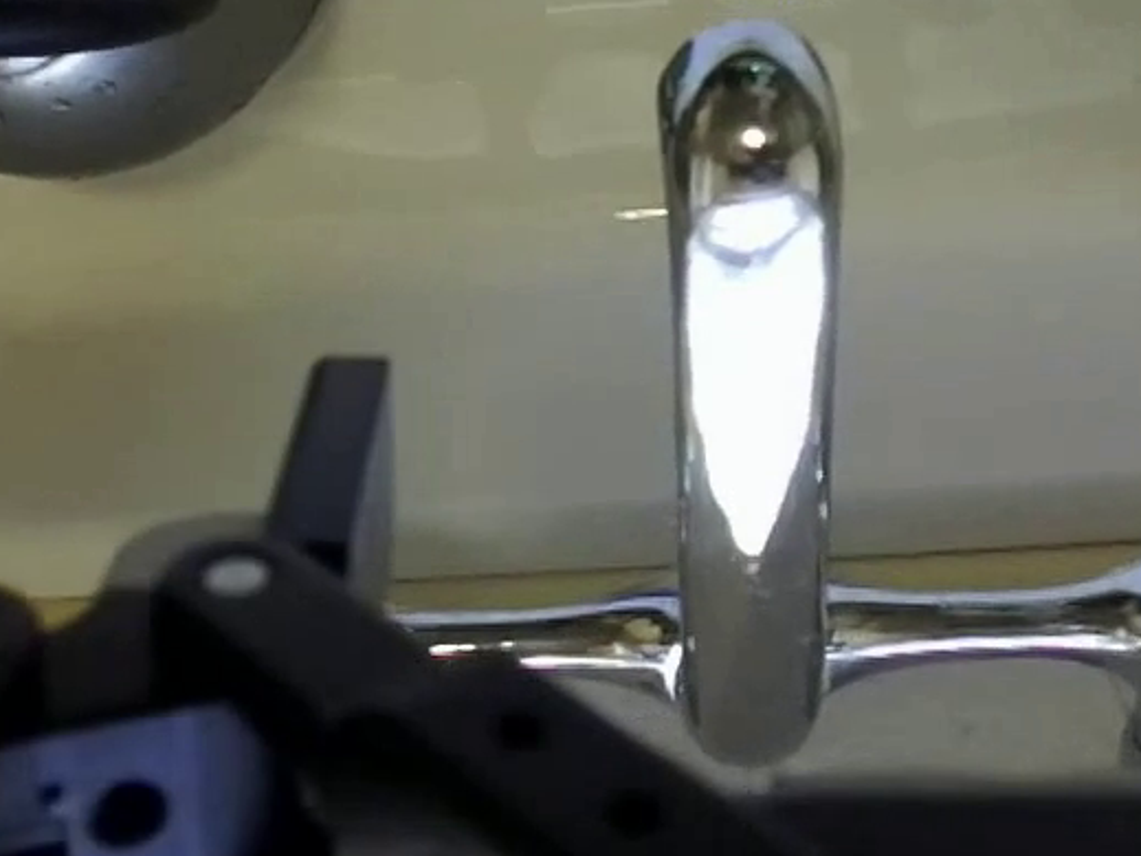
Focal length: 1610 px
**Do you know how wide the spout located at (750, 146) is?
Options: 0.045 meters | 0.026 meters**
0.026 meters

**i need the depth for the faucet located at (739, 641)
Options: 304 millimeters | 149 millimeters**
304 millimeters

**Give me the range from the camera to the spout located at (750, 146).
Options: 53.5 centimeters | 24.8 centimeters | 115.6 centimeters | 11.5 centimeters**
24.8 centimeters

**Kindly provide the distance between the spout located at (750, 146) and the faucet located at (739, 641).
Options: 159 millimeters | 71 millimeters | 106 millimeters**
106 millimeters

